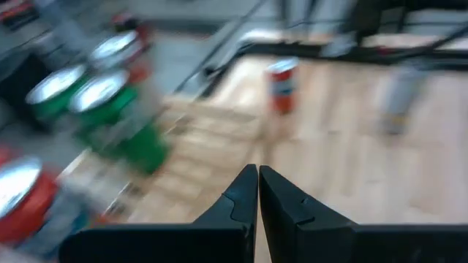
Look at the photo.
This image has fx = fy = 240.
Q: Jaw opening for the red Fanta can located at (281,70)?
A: 53mm.
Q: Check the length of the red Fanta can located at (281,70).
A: 131mm.
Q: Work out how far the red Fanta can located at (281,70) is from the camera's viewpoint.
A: 509mm.
